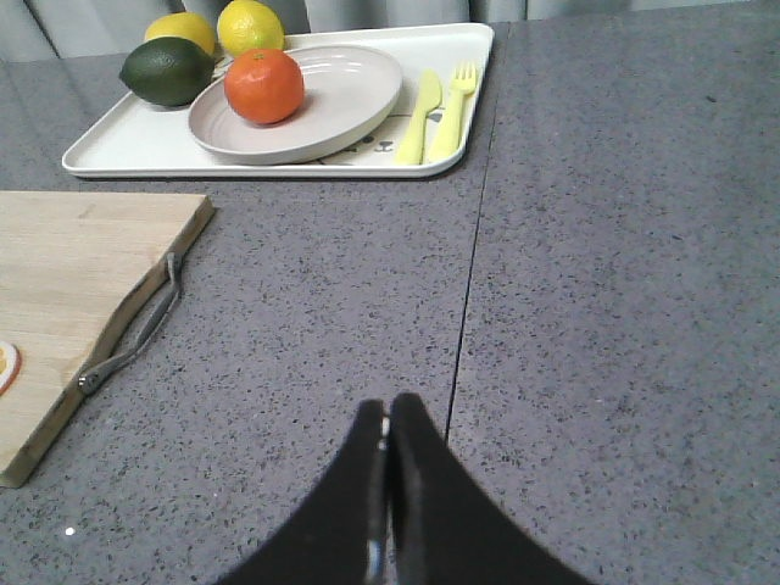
the orange located at <263, 79> span across = 6.9 cm
depth of the orange located at <263, 79> = 52.2 cm
camera depth of the yellow-green knife located at <429, 96> = 54.9 cm
the plate located at <350, 82> observed depth = 60.7 cm
